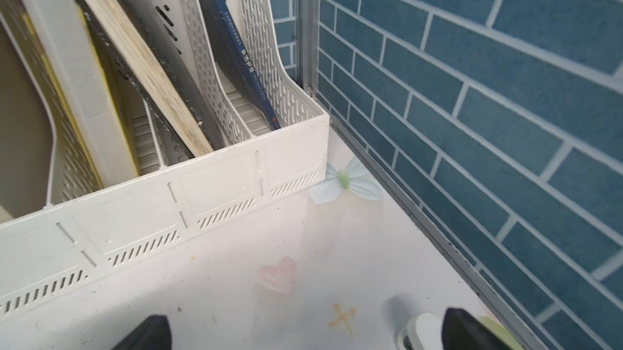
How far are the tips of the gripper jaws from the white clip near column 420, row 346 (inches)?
5.9 in.
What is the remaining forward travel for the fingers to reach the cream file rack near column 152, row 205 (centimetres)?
14.4 cm.
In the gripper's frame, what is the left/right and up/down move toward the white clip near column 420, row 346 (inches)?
Right by 3.3 in, down by 4.2 in.
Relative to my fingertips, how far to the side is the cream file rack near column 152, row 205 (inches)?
Left by 5.1 in.
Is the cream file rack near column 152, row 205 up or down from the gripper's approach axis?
Down.
